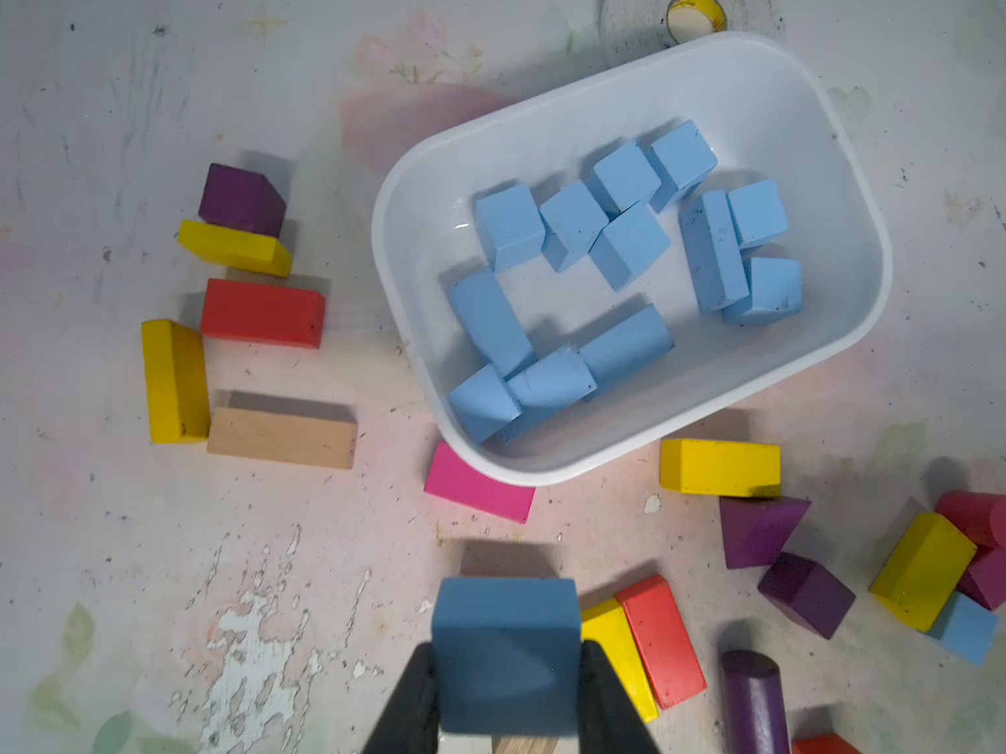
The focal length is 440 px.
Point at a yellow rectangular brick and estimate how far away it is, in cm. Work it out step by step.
Position in the image: (917, 580)
Endpoints: (895, 615), (952, 524)
Size in the image = √((952 − 895)² + (615 − 524)²) = 107 px
Physical size ≈ 6.3 cm
Distance = focal length × physical size / size in the image = 440 × 6.3 / 107 = 25.9 cm
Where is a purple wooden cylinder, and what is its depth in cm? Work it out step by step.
Position in the image: (751, 673)
Endpoints: (725, 709), (783, 704)
Size in the image = √((783 − 725)² + (709 − 704)²) = 58 px
Physical size ≈ 3.0 cm
Distance = focal length × physical size / size in the image = 440 × 3.0 / 58 = 22.8 cm
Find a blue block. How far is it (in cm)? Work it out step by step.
Position in the image: (505, 629)
Endpoints: (433, 655), (579, 658)
Size in the image = √((579 − 433)² + (658 − 655)²) = 146 px
Physical size ≈ 2.9 cm
Distance = focal length × physical size / size in the image = 440 × 2.9 / 146 = 8.7 cm
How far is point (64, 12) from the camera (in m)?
0.26
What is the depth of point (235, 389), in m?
0.25
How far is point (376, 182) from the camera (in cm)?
26.9
